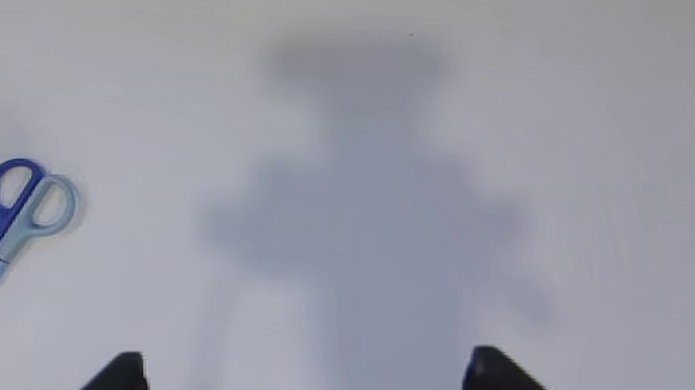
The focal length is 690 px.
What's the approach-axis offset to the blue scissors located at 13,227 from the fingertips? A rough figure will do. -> 25 cm
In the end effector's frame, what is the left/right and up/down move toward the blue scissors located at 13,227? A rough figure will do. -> Left: 15 cm; down: 9 cm
